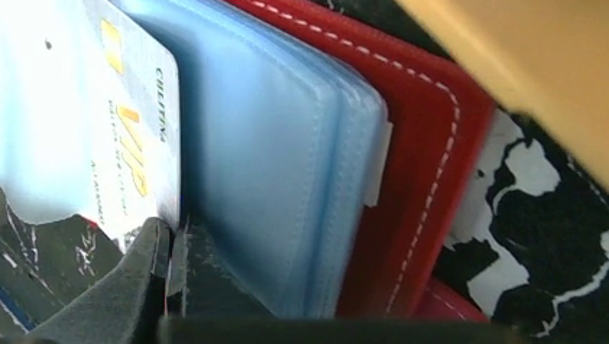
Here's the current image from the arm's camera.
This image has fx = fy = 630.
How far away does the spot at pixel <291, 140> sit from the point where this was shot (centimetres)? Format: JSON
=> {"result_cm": 10.6}
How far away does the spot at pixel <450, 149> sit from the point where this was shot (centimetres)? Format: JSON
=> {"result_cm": 9.9}
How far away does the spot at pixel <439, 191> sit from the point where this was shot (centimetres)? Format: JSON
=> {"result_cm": 10.3}
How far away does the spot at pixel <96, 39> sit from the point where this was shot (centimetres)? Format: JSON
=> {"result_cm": 13.3}
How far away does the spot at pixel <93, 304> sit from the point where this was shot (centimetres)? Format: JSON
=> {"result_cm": 8.6}
